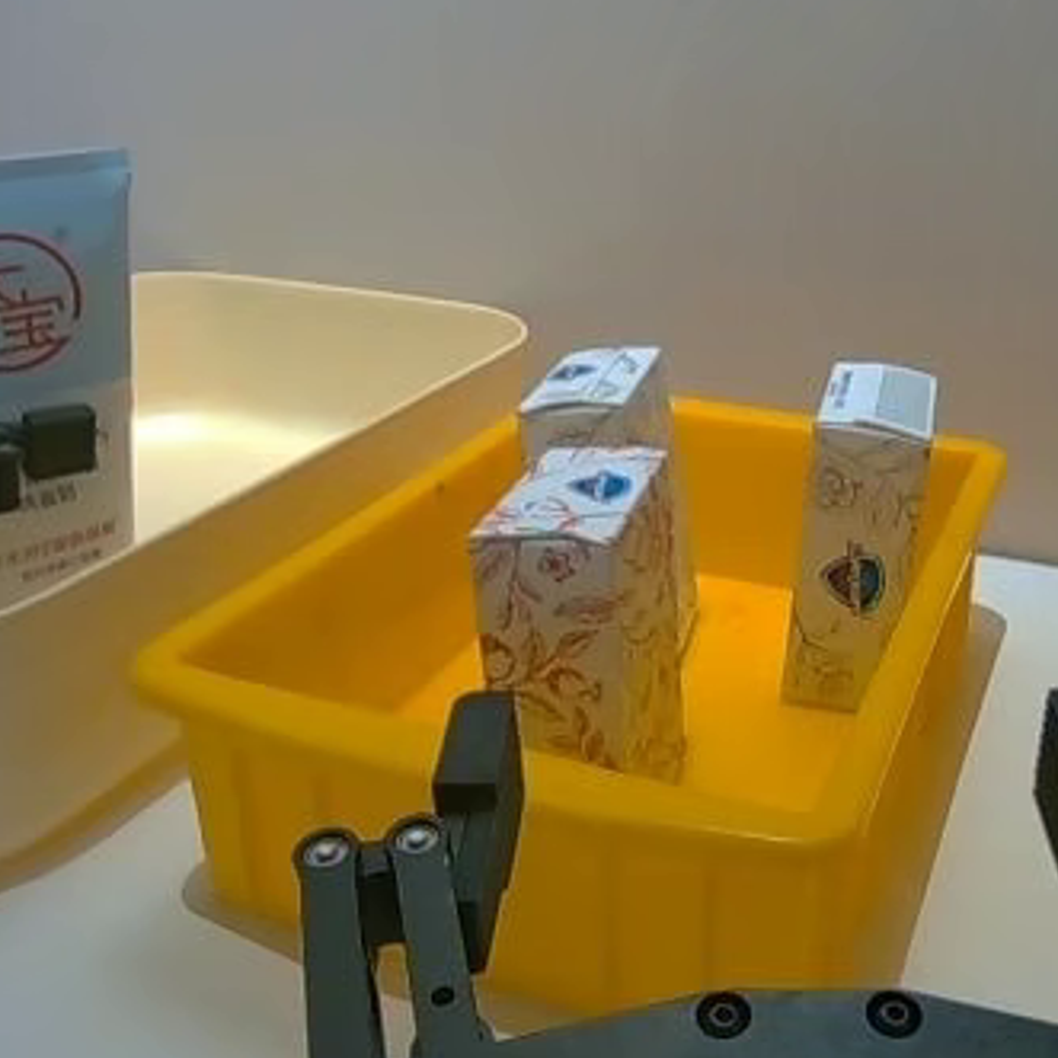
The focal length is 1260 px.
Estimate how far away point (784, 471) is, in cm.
47.1
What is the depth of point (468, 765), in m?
0.159
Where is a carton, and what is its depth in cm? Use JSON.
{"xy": [874, 429], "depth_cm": 37.0}
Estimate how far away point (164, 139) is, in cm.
61.3
